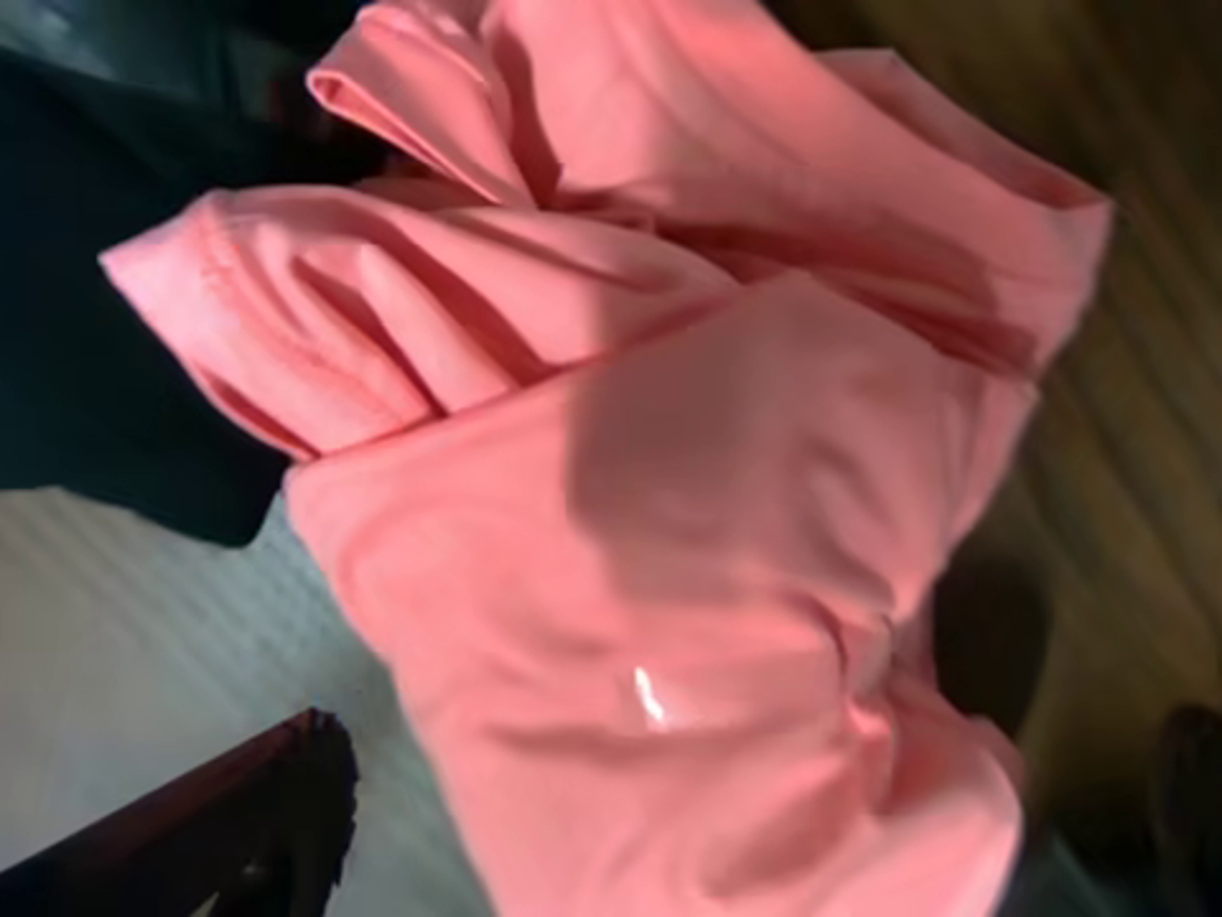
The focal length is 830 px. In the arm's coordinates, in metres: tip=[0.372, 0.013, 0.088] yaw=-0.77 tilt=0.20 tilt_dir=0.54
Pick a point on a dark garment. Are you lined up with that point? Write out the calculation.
Dark garment: pixel (62, 161)
Where the gripper would land: (714, 572)
Error right in the picture: about -0.104 m
Error up in the picture: about 0.067 m
Picture right, in the arm's axes = (cos(yaw), sin(yaw)) = (cos(-0.77), sin(-0.77)) = (0.718, -0.696)
Picture up, in the arm's axes = (-sin(yaw), cos(yaw)) = (0.696, 0.718)
Move = error right * picture right + error up * picture up = -0.104 * (0.718, -0.696) + 0.067 * (0.696, 0.718) = (-0.028, 0.120) m
Target = tip + move = (0.372, 0.013) + (-0.028, 0.120) = (0.344, 0.133) m
Length of the move = sqrt((-0.028)^2 + 0.120^2) = 0.123 m
Lined up (within 0.02 m)? 0.123 >= 0.02, so no
